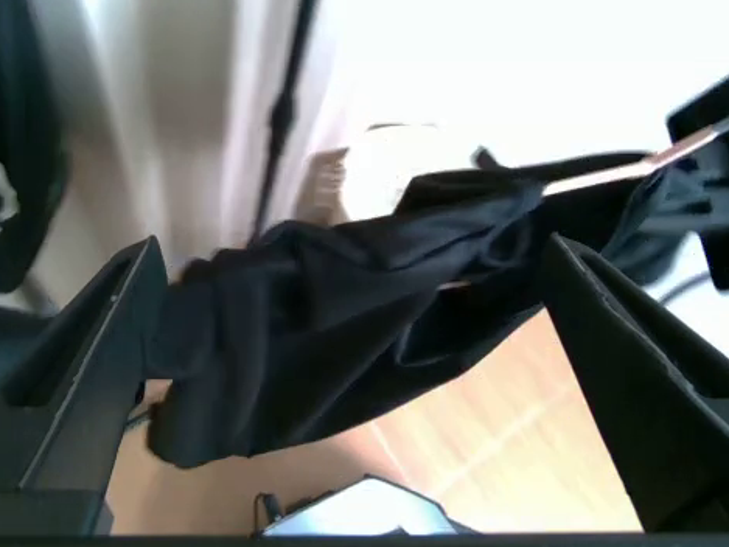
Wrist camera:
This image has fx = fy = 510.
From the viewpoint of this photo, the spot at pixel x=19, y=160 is 18.2 in away.
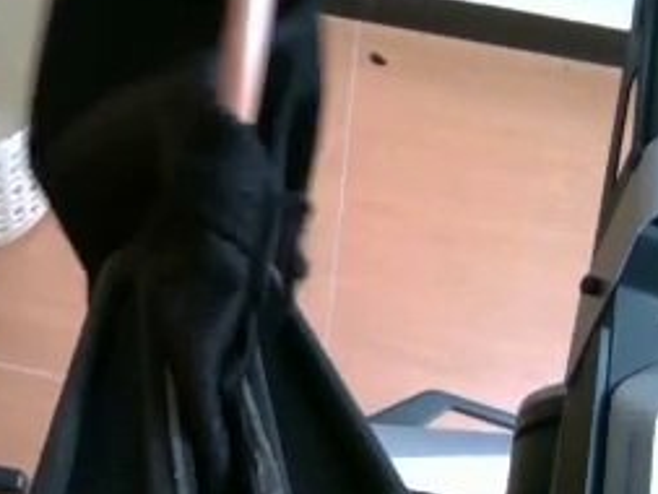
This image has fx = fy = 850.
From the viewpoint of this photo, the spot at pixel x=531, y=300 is 57.0 in away.
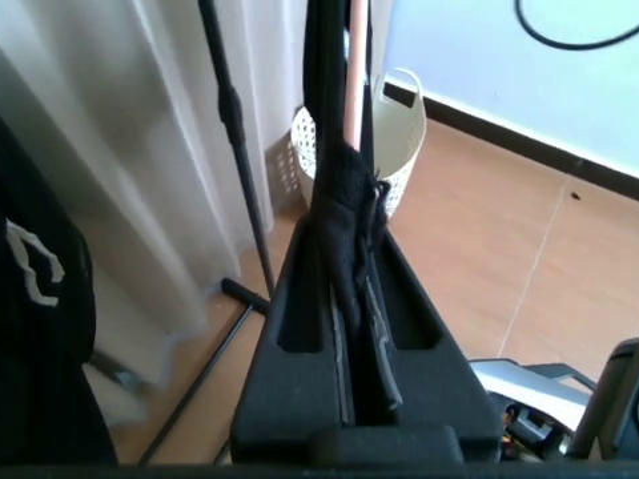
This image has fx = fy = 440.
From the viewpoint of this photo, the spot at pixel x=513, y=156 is 64.2 in away.
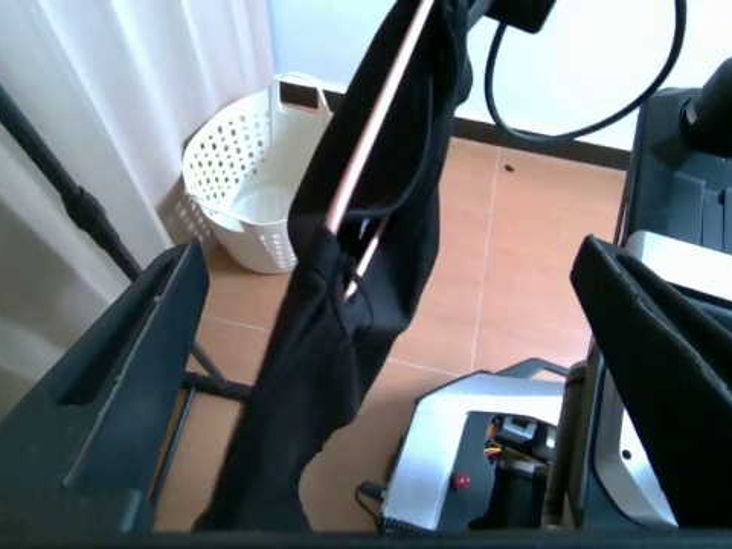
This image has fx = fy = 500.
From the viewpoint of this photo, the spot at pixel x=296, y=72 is 61.9 in away.
